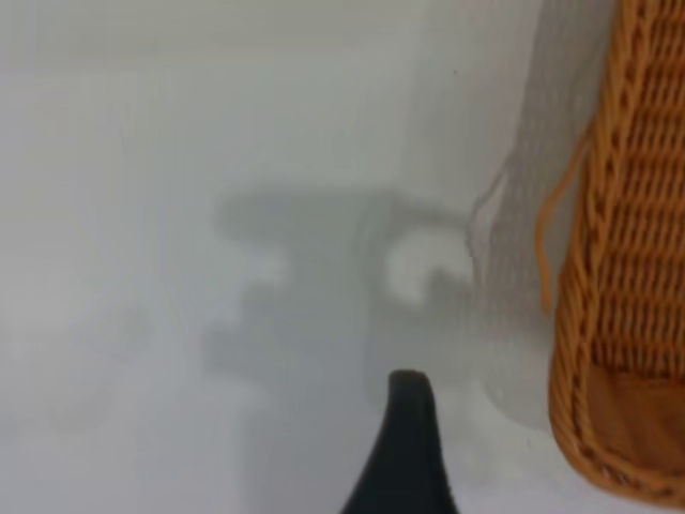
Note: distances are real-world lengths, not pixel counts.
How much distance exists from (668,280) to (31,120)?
33.8cm

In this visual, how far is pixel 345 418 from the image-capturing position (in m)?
0.347

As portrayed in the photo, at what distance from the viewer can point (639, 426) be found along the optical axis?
29.7cm

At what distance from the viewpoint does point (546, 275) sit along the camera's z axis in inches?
13.72

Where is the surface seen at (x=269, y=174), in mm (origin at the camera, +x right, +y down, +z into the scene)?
(-43, -48, 347)

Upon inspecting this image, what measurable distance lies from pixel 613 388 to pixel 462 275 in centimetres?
9.2

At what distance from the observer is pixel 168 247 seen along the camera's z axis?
1.141ft

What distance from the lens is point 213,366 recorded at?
13.68 inches

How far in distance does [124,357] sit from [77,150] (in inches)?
4.39

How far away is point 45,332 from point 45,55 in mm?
146

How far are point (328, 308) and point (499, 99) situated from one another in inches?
5.65

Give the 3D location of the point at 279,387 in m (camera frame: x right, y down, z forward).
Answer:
(-0.037, 0.065, 0.347)

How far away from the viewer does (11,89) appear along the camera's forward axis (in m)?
0.347

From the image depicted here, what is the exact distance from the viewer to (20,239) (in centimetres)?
34.7

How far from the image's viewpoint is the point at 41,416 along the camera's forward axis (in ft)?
1.141

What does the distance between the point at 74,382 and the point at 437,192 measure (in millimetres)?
216

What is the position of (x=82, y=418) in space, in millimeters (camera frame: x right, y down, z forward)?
(-140, 81, 348)

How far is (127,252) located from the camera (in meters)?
0.348
